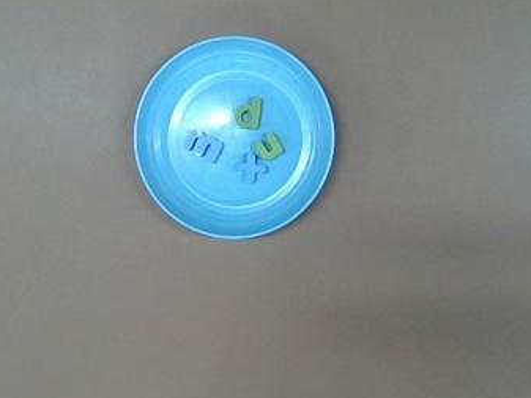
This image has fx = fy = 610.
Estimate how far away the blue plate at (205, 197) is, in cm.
59.8
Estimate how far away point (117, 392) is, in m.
0.666
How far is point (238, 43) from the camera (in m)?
0.595
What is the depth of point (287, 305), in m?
0.644
